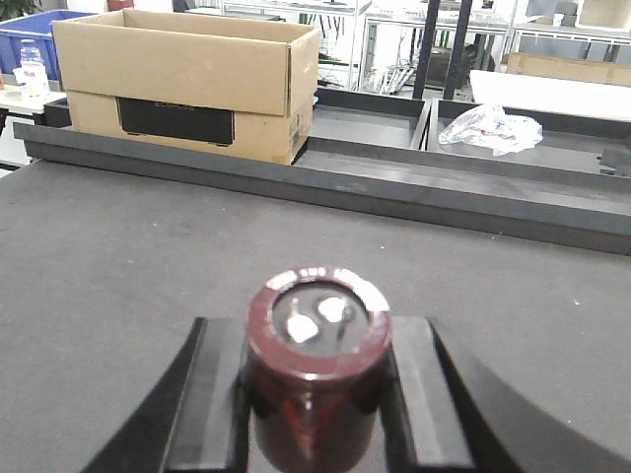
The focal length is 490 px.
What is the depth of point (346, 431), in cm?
10.0
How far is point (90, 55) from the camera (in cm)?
94.2
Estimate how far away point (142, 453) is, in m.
0.075
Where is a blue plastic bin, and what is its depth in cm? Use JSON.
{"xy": [16, 33], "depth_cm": 160.8}
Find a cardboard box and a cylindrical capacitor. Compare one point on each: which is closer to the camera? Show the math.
Cardboard box: pixel (215, 84), depth ≈ 92.1 cm
Cylindrical capacitor: pixel (318, 320), depth ≈ 10.1 cm
Compare the depths: 10.1 < 92.1
Closer to the camera: cylindrical capacitor
